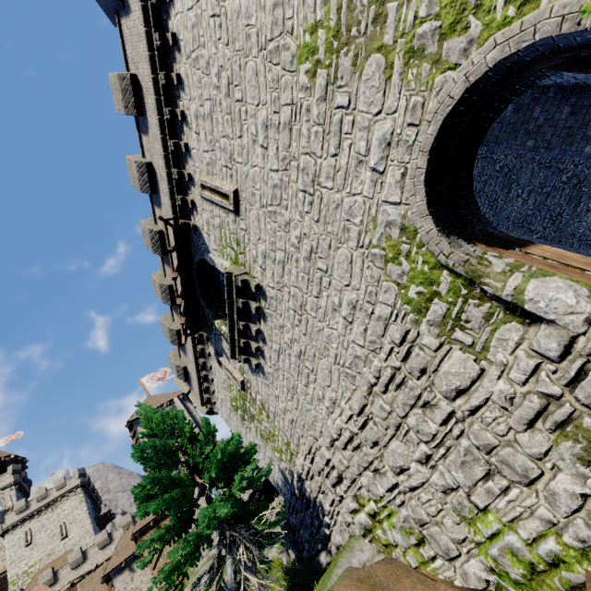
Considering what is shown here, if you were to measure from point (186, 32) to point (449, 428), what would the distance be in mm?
12219

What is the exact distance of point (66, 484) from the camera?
49.0 metres

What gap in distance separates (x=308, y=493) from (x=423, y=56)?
42.1 ft

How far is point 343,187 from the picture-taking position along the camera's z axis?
6254mm

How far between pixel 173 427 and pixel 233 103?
11.6 metres

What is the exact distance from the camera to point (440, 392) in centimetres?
568

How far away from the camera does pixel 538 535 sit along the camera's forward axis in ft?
15.1

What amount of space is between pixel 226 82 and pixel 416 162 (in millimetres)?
6093

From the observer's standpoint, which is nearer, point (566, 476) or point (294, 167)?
point (566, 476)

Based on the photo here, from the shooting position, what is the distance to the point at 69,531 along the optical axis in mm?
44312

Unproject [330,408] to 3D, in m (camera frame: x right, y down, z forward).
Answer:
(1.08, 3.52, 9.20)

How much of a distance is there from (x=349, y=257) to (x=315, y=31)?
14.4ft

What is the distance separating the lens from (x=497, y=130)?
10.1 m

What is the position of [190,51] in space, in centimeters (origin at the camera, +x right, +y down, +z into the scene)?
(-310, -723, 875)

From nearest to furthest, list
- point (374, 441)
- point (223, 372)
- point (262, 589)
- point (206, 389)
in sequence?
point (374, 441) → point (262, 589) → point (223, 372) → point (206, 389)

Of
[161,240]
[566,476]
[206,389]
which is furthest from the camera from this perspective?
[206,389]

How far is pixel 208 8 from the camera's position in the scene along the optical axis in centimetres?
762

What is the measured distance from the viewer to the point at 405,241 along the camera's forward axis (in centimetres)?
560

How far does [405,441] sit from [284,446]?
733 cm

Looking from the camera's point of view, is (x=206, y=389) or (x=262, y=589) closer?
(x=262, y=589)

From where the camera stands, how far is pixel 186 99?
9.77 metres

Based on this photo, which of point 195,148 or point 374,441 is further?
point 195,148

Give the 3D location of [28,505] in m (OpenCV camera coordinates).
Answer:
(-41.90, 32.93, 46.31)
